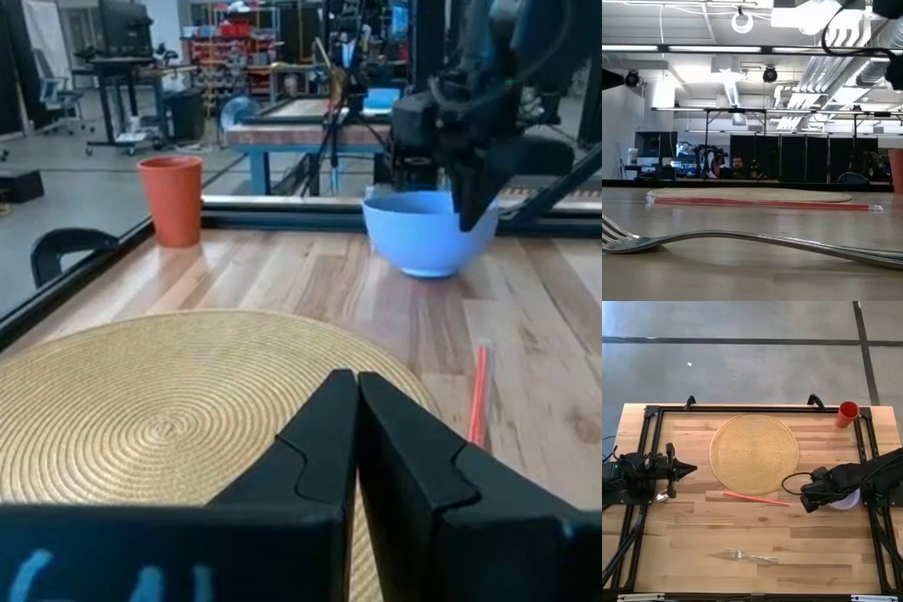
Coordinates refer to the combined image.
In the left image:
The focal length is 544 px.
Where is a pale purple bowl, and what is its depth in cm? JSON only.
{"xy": [422, 230], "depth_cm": 54.8}
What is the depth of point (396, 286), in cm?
58.9
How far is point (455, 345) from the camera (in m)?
0.468
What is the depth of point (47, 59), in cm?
471.9
